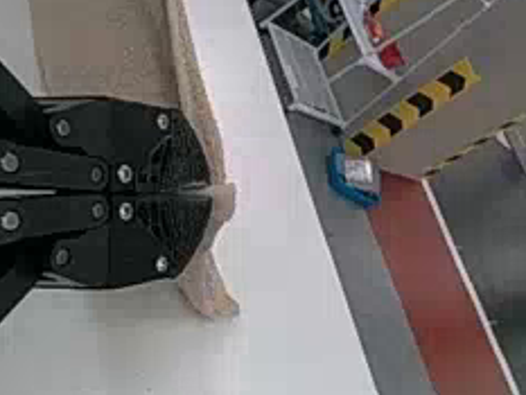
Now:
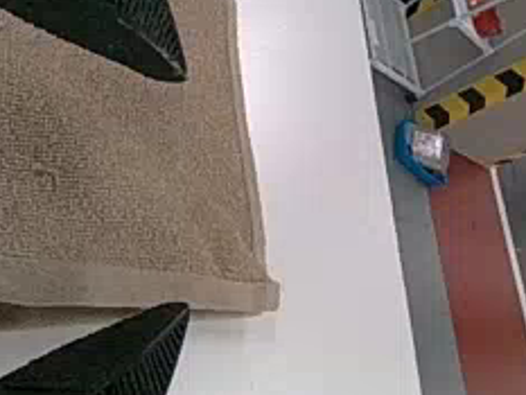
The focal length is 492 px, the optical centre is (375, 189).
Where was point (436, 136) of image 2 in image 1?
[365, 161]
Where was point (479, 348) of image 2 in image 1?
[438, 343]
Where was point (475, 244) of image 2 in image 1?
[418, 251]
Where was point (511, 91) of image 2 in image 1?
[423, 111]
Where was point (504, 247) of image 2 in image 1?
[446, 248]
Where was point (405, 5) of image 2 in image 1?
[316, 49]
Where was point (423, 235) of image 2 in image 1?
[369, 252]
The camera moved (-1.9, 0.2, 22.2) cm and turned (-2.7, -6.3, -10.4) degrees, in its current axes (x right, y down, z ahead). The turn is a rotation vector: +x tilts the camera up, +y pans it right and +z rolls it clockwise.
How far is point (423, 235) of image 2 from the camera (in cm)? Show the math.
Same point in image 1: (369, 252)
Lens distortion: small
Corrected for the turn = (369, 252) rotated by (2.7, 6.3, 10.4) degrees = (414, 232)
Parallax in x = 414 - 423 = -9 px, too small to triangulate
Depth ~ 213.8 cm
